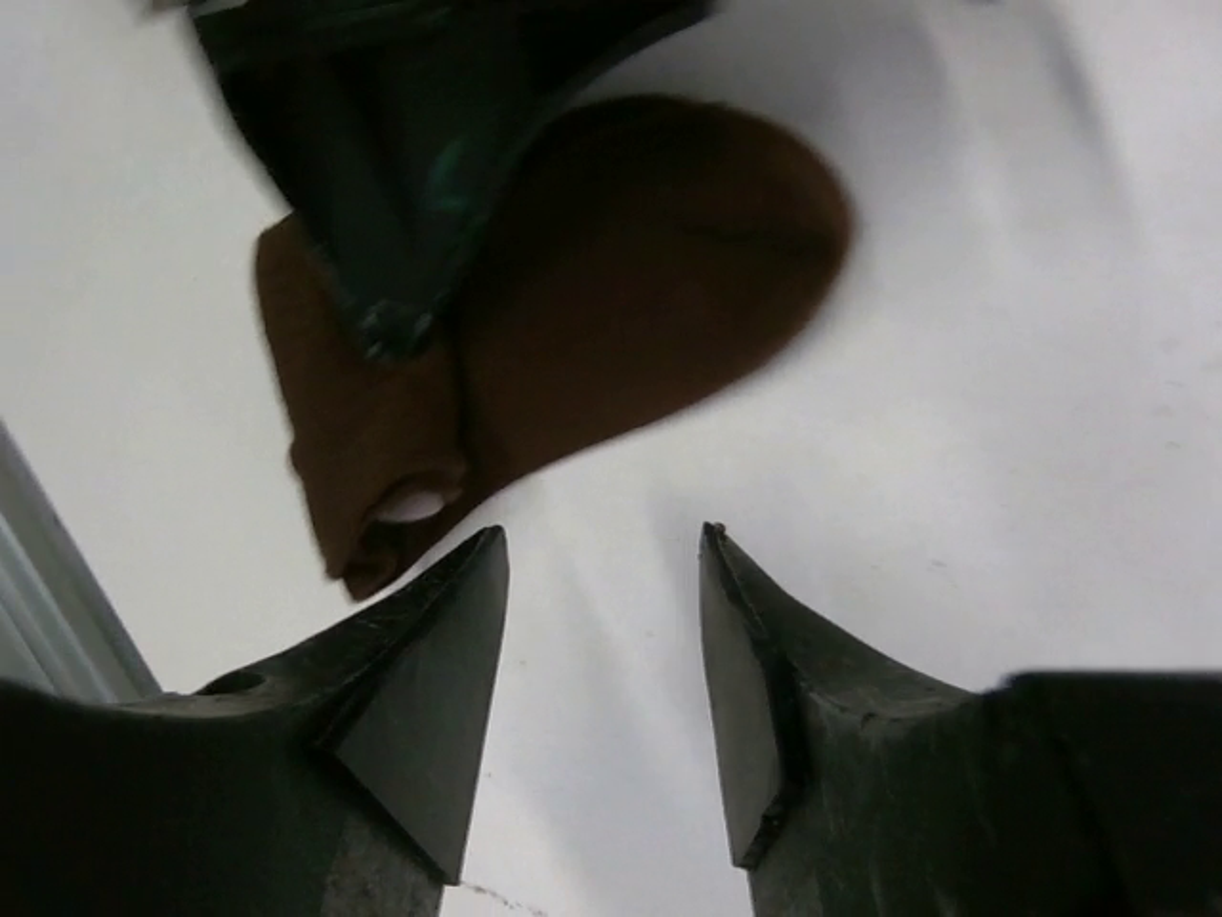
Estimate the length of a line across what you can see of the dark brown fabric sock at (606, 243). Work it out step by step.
Real size ≈ 14.7 cm
Endpoints: (292, 427), (792, 135)
Apparent size = sqrt((792 - 292)^2 + (427 - 135)^2) = 579 px
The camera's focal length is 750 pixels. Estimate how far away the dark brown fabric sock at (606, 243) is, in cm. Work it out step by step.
Distance = focal length * real size / apparent size = 750 * 14.7 / 579 = 19.0 cm
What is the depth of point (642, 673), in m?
0.232
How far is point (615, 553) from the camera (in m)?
0.225
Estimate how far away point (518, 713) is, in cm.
23.9
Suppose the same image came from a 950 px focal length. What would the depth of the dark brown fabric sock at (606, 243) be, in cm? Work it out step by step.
Distance = focal length * real size / apparent size = 950 * 14.7 / 579 = 24.1 cm
